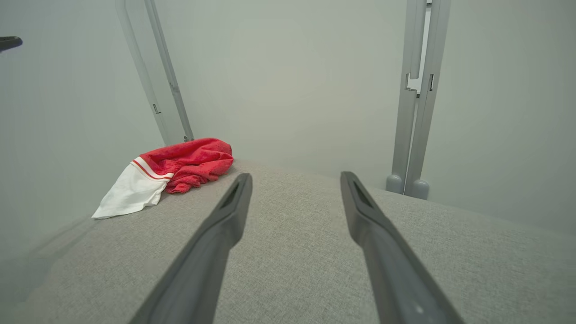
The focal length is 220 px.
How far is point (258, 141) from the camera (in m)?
0.895
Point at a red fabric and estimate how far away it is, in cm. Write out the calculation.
Location: (199, 160)
Opposite edges: (157, 174), (231, 155)
Span in the image = √((231 - 157)² + (174 - 155)²) = 76 px
Physical span ≈ 13.8 cm
Depth = focal length × physical span / span in the image = 220 × 13.8 / 76 = 39.9 cm
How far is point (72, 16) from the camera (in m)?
0.605
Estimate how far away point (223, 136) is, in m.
1.014
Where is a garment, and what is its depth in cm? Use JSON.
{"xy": [181, 165], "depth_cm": 42.2}
